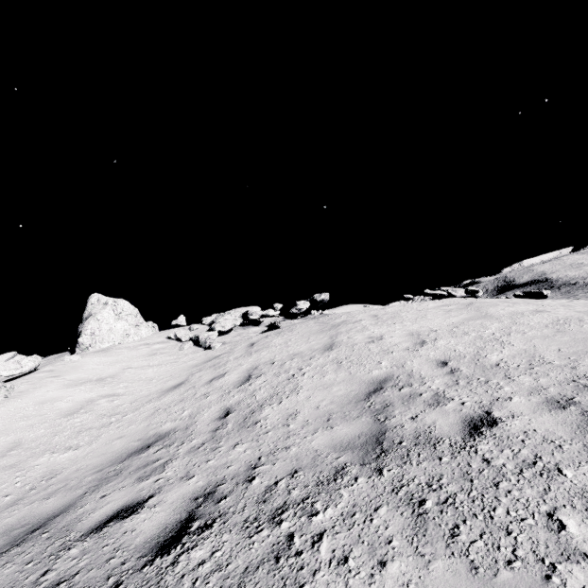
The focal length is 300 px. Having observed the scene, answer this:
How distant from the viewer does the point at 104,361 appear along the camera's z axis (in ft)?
35.2

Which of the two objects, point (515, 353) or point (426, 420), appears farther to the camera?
point (515, 353)

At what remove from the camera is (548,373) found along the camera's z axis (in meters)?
4.22

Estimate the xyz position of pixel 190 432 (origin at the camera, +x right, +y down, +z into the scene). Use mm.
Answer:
(-1815, 2449, 5341)

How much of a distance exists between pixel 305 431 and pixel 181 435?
7.89ft

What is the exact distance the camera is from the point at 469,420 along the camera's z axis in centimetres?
348

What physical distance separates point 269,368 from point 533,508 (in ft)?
18.8

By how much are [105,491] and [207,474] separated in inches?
59.5

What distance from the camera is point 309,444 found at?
3904mm

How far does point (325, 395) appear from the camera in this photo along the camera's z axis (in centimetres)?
539

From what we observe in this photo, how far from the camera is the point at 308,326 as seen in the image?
10174mm

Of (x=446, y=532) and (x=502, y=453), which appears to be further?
(x=502, y=453)

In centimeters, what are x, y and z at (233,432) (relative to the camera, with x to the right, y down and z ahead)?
(-98, 229, 498)

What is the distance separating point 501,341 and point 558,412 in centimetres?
301

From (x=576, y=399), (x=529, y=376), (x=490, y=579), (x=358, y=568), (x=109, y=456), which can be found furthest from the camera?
(x=109, y=456)

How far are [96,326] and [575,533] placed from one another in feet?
47.0

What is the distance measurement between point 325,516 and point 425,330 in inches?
239

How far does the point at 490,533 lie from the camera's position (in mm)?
1994

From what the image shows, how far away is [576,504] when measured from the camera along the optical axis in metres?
2.04

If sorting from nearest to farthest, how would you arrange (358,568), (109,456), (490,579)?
(490,579) → (358,568) → (109,456)

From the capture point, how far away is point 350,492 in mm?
2779

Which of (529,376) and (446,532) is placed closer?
(446,532)

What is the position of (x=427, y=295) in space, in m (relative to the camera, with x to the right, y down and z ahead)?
(5.61, 0.10, 12.62)
